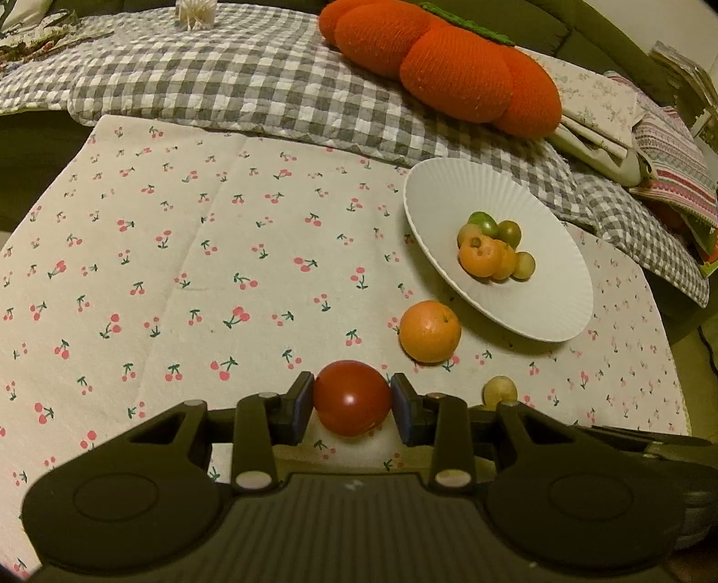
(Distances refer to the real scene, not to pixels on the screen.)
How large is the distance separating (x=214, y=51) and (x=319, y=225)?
27.1 cm

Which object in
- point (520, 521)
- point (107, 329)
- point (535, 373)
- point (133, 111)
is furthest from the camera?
point (133, 111)

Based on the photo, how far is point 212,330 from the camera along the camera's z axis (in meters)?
0.202

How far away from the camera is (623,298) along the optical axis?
370 millimetres

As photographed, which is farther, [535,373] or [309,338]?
[535,373]

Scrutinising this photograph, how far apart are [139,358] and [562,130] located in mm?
693

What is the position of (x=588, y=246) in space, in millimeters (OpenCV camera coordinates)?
(320, -65, 391)

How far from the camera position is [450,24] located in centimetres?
32.7

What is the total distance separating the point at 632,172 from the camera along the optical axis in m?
0.476

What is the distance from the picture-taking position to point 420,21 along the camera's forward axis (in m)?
0.301

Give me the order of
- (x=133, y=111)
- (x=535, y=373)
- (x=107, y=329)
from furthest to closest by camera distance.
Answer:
1. (x=133, y=111)
2. (x=535, y=373)
3. (x=107, y=329)

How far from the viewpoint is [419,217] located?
26.9 centimetres

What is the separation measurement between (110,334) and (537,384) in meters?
0.322

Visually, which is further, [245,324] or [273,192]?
[273,192]

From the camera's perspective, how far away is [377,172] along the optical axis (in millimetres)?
341

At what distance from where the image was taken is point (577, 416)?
24.0cm

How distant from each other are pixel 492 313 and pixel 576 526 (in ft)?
0.677

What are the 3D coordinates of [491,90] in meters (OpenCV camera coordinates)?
(0.147, -0.224, 0.308)

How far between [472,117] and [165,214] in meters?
0.333

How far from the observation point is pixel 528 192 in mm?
345

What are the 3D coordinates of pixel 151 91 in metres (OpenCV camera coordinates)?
(-0.231, -0.227, 0.279)

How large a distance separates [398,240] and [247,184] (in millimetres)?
145

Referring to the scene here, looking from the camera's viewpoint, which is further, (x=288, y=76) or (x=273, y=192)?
(x=288, y=76)
